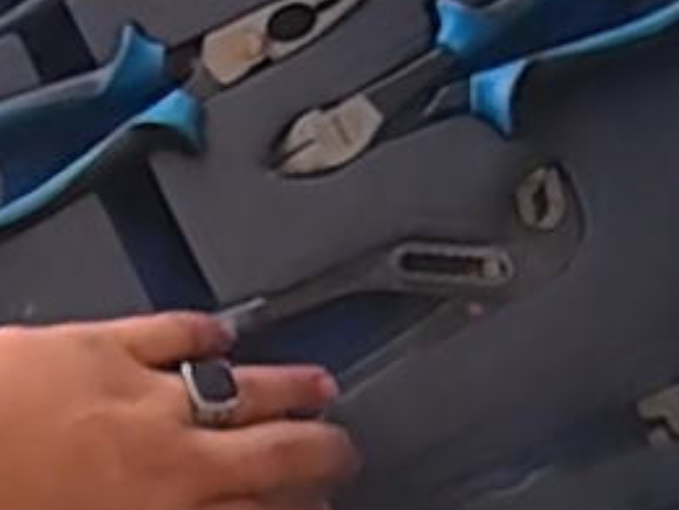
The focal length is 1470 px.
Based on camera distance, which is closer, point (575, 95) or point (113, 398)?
point (113, 398)

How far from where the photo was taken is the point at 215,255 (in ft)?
1.802

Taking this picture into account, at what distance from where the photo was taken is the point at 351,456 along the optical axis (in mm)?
509

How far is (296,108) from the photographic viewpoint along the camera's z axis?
56.2 cm

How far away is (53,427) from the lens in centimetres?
44.2

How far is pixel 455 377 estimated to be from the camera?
1.779 feet

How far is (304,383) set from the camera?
514 millimetres

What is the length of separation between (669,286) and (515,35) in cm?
11.0

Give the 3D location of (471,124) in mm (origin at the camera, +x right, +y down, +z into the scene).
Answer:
(50, -50, 559)

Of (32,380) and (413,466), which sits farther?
(413,466)

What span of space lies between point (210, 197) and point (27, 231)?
70 mm

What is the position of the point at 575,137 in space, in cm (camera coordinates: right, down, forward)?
(8.9, -4.4, 55.8)

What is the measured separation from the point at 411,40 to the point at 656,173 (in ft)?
0.345

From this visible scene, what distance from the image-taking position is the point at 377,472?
533 millimetres

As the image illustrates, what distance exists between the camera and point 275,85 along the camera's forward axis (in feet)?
1.854

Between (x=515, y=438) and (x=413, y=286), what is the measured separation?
6.5 cm

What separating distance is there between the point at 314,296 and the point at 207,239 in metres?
0.046

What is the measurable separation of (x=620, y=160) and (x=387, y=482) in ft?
0.485

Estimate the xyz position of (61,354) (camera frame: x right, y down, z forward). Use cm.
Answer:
(-8.7, 3.1, 46.1)

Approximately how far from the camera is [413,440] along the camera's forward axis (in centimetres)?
53.6

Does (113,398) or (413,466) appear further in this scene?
(413,466)
